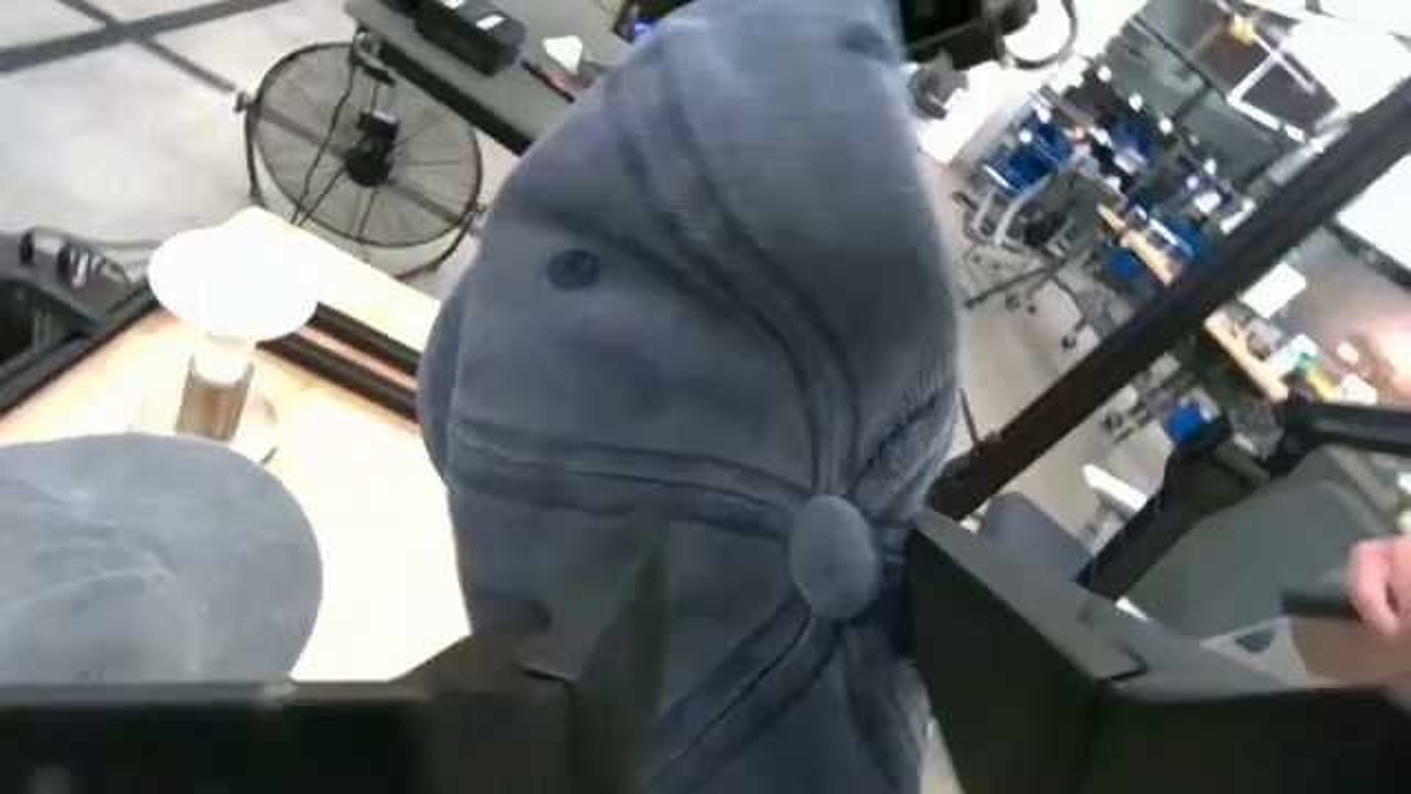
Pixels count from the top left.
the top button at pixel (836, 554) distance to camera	0.099 m
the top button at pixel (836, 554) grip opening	0.013 m
